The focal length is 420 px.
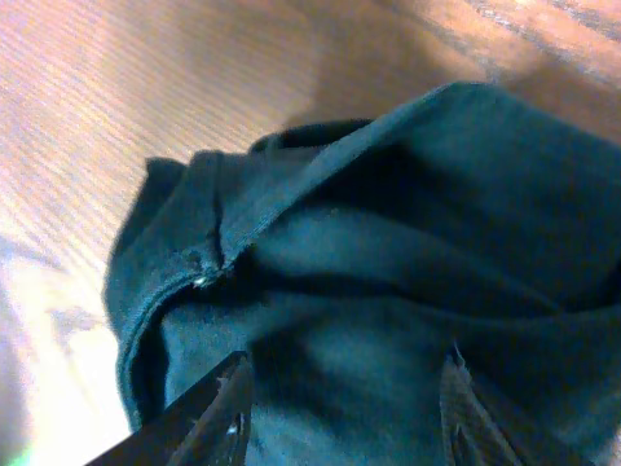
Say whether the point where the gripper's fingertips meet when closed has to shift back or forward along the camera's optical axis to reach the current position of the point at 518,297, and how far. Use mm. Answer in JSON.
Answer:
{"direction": "forward", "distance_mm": 18}

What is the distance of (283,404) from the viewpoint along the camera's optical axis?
0.11 m

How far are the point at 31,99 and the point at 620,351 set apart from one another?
33.2 cm

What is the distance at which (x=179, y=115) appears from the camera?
220 mm

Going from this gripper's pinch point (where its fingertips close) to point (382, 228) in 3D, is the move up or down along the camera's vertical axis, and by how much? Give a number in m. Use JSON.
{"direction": "up", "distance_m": 0.036}

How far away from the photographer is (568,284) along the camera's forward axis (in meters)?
0.12

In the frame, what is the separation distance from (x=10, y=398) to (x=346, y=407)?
30.1 centimetres

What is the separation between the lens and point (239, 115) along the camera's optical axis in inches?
7.96

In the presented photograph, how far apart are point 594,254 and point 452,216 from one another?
4.4 cm

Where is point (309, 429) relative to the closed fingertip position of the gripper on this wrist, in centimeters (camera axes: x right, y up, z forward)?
(-0.8, -1.8, 1.8)

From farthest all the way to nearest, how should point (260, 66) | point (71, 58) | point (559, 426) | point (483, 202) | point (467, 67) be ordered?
1. point (71, 58)
2. point (260, 66)
3. point (467, 67)
4. point (483, 202)
5. point (559, 426)

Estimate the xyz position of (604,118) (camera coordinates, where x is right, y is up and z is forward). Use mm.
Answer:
(99, 38, 131)

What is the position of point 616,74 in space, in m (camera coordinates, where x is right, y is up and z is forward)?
(0.101, 0.052, 0.129)

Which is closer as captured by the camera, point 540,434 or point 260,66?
point 540,434

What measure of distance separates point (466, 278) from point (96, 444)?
0.853 ft

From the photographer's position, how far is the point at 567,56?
136 mm

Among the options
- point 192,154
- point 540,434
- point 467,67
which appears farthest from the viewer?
point 192,154

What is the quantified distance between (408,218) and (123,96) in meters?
0.18

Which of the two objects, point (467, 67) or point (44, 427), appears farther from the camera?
point (44, 427)

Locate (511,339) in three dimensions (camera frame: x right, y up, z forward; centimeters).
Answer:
(5.1, -2.7, 10.1)

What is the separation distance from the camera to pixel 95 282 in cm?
25.9

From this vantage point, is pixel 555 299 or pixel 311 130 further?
pixel 311 130

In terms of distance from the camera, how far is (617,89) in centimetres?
12.9

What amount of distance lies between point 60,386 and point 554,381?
291mm

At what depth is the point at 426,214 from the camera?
0.427 feet

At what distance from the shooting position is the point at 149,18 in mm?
226

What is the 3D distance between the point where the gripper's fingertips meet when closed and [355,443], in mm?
26
